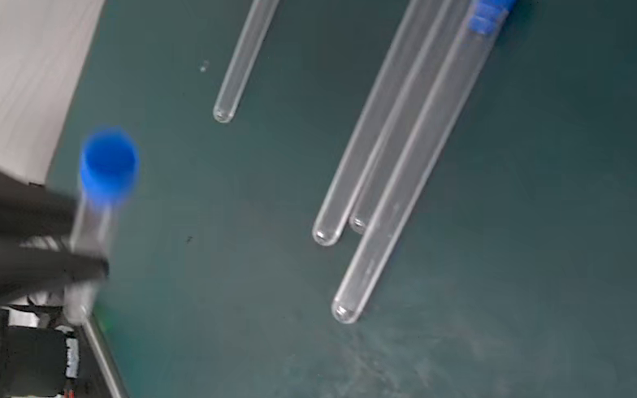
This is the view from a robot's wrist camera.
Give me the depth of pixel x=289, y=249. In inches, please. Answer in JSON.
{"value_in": 13.1}
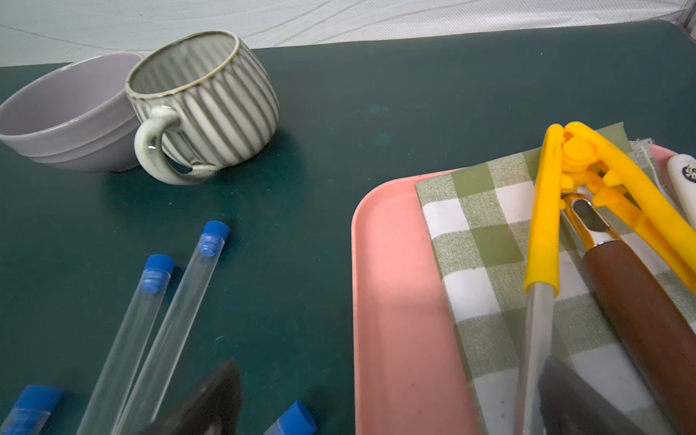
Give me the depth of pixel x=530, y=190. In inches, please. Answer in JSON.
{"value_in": 7.3}
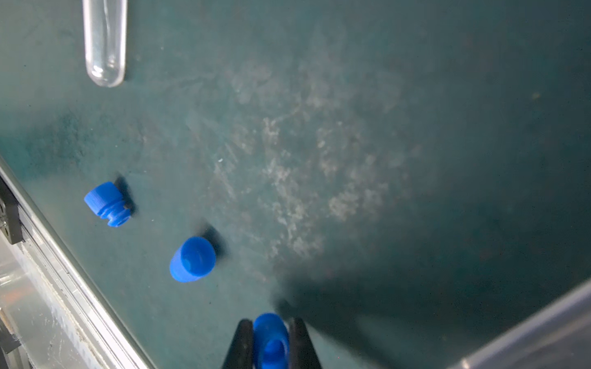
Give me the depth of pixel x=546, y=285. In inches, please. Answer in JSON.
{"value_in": 2.6}
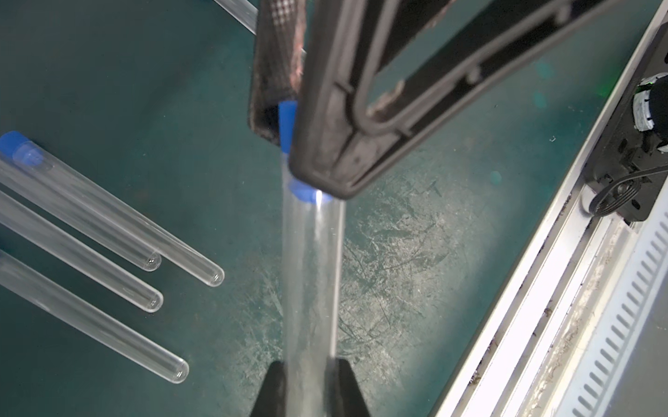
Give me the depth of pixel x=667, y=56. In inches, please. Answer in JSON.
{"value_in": 13.2}
